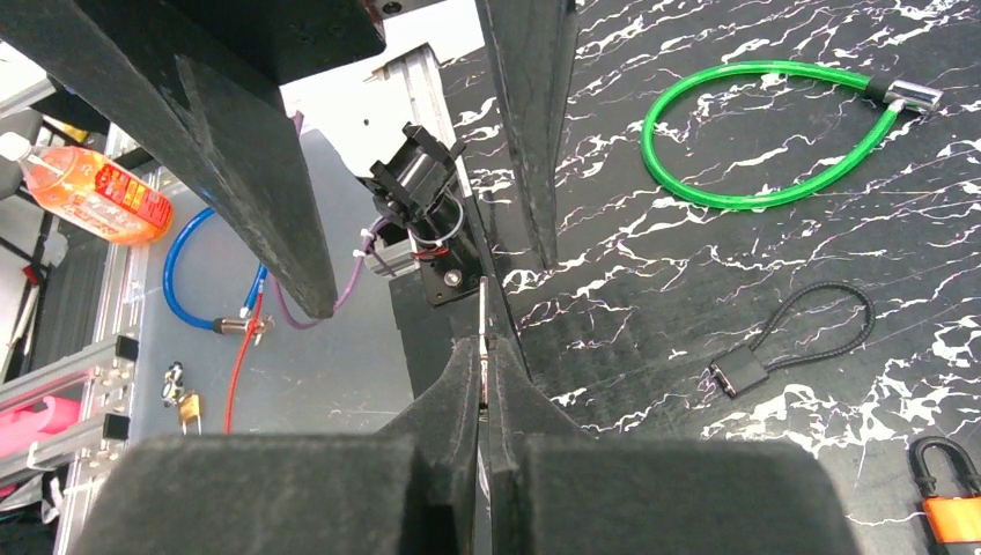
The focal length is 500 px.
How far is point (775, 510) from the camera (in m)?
0.030
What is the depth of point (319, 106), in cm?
42.2
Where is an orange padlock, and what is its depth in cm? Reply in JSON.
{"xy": [951, 511], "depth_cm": 32.8}
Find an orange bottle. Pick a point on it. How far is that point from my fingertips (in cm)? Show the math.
Where the fingertips would meet: pixel (464, 342), depth ≈ 14.9 cm
Orange bottle: pixel (80, 185), depth ≈ 64.4 cm
Ahead = object depth - fingertip depth = 64.4 - 14.9 = 49.5 cm
Right of the fingertips ≈ -52.6 cm
Down from the fingertips ≈ -14.4 cm
Straight-line distance = √(ahead² + right² + down²) = √(49.5² + (-52.6)² + (-14.4)²) = 73.7 cm
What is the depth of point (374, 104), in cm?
44.1
